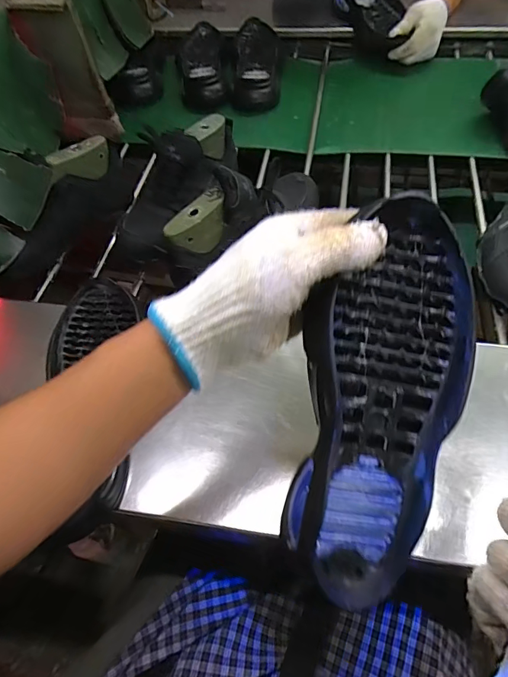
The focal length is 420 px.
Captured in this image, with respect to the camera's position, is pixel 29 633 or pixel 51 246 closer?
pixel 51 246

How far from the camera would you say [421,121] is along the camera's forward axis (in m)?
0.776

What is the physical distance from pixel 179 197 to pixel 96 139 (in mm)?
158

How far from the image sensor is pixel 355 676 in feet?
1.423

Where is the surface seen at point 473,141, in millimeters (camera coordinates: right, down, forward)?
(383, -343, 739)

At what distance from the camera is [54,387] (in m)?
0.262

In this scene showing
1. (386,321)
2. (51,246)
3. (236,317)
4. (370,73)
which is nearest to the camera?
(236,317)

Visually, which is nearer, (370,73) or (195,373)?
(195,373)

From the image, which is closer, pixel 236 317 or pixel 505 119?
pixel 236 317

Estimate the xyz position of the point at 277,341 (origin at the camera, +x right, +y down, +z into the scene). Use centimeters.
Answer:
(1.7, 0.2, 30.0)

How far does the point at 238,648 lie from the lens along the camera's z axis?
0.434 metres

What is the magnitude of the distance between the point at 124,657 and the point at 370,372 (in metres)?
0.395

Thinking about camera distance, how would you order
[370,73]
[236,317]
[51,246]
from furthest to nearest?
[370,73], [51,246], [236,317]

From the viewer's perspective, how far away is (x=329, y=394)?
0.292 metres

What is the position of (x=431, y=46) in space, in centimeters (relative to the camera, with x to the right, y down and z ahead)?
(36.0, -59.3, 86.3)

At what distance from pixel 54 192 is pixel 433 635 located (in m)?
0.709

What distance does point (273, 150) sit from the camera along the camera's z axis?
77.6 cm

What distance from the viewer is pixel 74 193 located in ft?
2.045

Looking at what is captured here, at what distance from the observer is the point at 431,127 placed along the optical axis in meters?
0.764

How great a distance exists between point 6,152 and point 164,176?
204 millimetres

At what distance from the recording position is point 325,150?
76.5 centimetres

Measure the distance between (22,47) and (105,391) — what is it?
693 millimetres

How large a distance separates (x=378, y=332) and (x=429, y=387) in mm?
54
